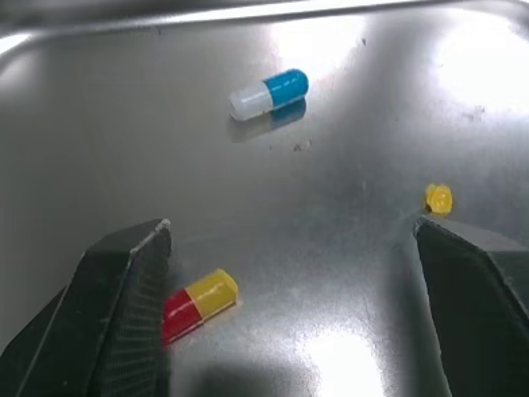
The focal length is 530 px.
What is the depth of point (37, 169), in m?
0.119
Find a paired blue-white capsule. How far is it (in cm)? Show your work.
Location: (284, 88)
Edge pixels: (231, 109), (306, 80)
Size in pixels = √((306 − 231)² + (109 − 80)²) = 80 px
Real size ≈ 1.9 cm
Distance from the camera = focal length × real size ÷ size in pixels = 530 × 1.9 ÷ 80 = 12.6 cm
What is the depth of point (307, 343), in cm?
10.0
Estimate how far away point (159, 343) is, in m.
0.100
